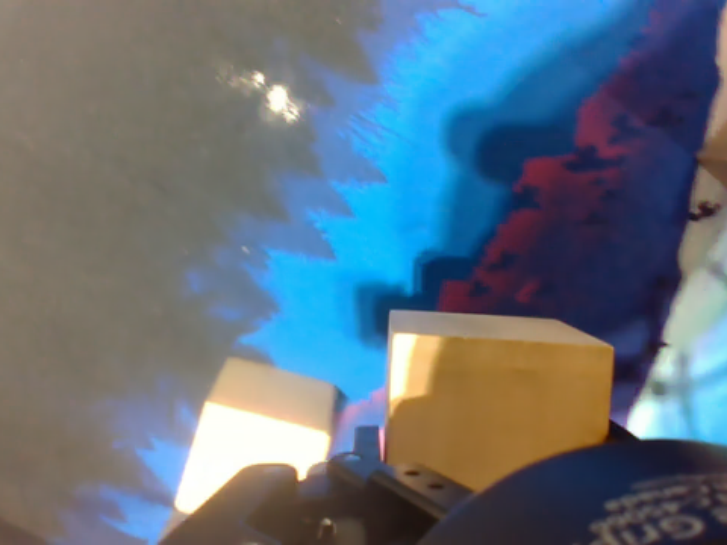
(1) What depth would a depth sensor at the camera report for pixel (720, 252) in inches? A rough figure will do. Reply in plain English.
Solution: Its depth is about 14 in.
(2) What depth would a depth sensor at the camera report for pixel (485, 38) in inches? A rough figure will do. Reply in plain English.
Solution: Its depth is about 13 in.
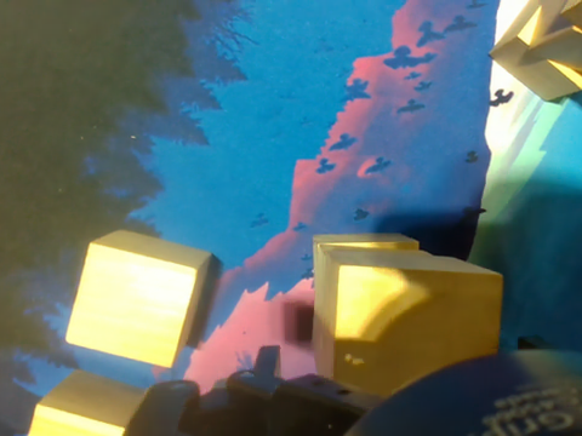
(3) What depth would a depth sensor at the camera report for pixel (13, 396) in inches? A rough figure will do. Reply in plain English.
Solution: Its depth is about 14 in.
(4) What depth would a depth sensor at the camera report for pixel (102, 110) in inches? A rough figure will do. Reply in plain English.
Solution: Its depth is about 14 in.
